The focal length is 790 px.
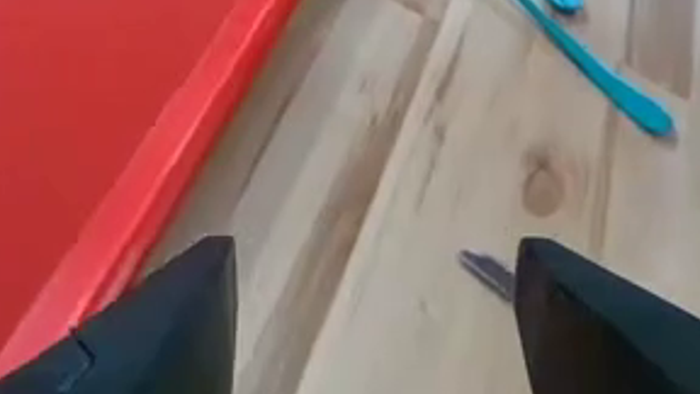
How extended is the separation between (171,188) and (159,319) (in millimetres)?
170

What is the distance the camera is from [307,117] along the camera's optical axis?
11.95 inches

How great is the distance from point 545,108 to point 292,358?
0.174 metres

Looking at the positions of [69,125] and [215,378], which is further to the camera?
[69,125]

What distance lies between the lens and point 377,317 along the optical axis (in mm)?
273

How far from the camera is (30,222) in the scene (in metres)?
0.240

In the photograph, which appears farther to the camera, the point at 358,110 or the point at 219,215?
the point at 358,110

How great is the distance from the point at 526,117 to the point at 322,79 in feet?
0.313

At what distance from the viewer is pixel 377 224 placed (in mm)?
291

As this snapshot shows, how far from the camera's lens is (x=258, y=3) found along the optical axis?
0.312 metres

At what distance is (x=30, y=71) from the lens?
0.265 m

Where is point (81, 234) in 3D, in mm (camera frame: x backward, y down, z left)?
(-245, 12, 84)

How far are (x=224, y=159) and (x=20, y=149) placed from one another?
0.226ft

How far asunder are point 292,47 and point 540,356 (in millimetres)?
239

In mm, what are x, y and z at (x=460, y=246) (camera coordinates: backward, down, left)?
(-300, 18, -41)

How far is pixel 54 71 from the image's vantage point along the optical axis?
10.58 inches

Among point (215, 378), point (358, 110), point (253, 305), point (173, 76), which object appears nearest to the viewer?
point (215, 378)

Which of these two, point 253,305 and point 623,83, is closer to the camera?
point 253,305

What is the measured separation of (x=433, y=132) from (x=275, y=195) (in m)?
0.079

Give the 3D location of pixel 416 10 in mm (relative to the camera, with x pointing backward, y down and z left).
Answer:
(-358, -85, -30)

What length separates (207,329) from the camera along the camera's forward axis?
86mm

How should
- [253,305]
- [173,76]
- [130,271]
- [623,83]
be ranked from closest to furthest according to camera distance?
[130,271] < [253,305] < [173,76] < [623,83]

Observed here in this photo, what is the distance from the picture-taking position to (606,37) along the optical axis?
0.399 m
